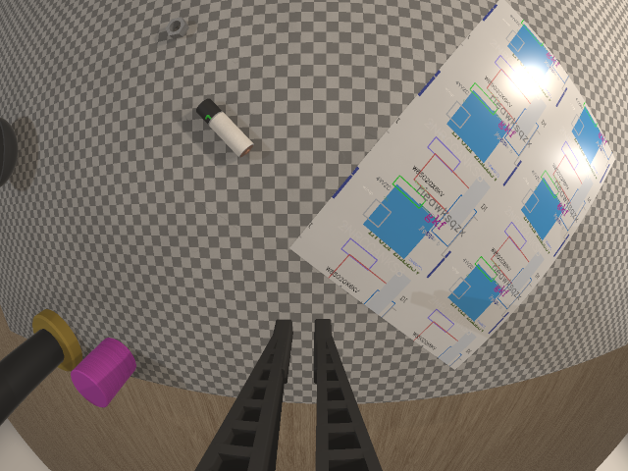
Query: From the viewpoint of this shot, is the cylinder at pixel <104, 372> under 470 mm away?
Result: Yes
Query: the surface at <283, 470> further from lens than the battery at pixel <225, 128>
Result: Yes
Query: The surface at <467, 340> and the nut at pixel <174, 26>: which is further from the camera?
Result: The surface at <467, 340>
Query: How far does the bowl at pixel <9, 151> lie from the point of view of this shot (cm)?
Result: Around 17.7 cm
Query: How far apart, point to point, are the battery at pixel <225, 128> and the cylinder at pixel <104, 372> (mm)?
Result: Around 260 mm
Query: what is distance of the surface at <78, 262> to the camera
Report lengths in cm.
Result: Around 23.4 cm
